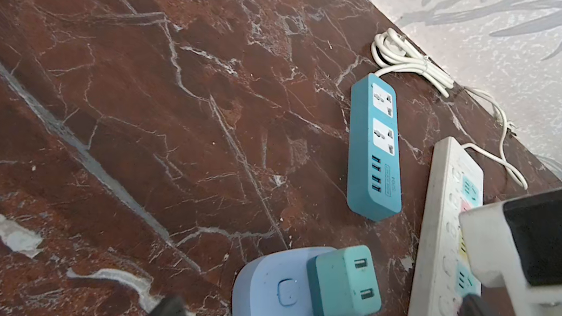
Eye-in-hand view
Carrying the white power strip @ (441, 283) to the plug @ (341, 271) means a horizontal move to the left in the frame.
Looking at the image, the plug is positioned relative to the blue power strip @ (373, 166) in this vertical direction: down.
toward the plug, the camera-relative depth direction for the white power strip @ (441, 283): closer
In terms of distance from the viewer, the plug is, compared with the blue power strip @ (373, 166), closer.
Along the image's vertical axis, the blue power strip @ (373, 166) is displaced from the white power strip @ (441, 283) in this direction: up.
